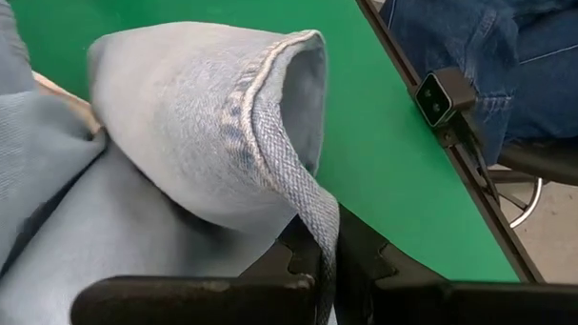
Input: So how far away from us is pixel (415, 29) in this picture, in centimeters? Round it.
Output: ~40 cm
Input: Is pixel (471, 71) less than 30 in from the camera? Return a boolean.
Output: True
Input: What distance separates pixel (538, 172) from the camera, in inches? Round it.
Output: ~18 in
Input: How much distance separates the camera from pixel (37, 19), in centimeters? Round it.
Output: ~46 cm
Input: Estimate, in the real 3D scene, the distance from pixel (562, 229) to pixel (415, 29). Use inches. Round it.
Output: ~47 in
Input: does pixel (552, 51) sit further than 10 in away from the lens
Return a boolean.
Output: True
